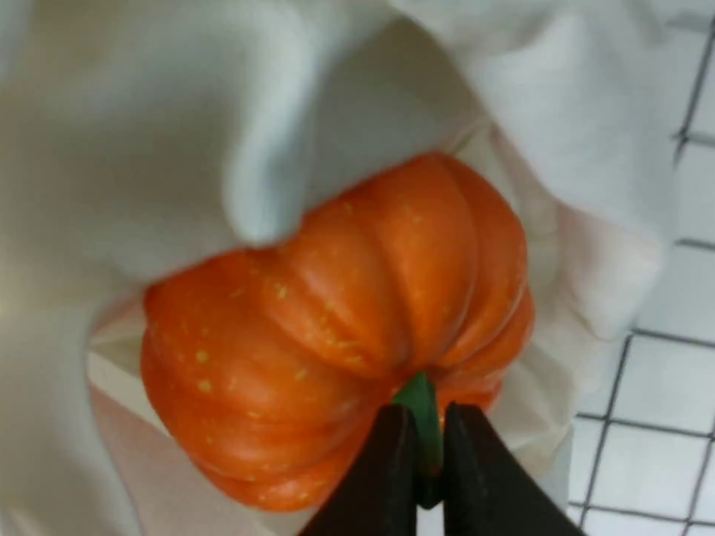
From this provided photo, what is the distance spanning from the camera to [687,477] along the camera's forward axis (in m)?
0.089

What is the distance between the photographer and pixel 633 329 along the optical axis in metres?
0.289

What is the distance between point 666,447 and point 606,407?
8.36 inches

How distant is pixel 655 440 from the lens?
100 millimetres

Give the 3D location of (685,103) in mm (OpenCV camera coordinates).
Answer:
(132, -66, 267)

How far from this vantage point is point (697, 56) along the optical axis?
0.859 feet

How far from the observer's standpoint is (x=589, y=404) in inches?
11.63

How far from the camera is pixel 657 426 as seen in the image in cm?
10.6

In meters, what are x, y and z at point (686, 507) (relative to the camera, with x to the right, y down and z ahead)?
(0.041, 0.030, 0.082)

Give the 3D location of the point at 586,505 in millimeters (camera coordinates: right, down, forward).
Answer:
(104, 108, 303)

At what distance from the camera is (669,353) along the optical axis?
0.291 m

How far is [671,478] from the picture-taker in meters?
0.089

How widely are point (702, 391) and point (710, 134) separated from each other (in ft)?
0.373

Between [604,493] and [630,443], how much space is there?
224 mm

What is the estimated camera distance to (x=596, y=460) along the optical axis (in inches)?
11.84
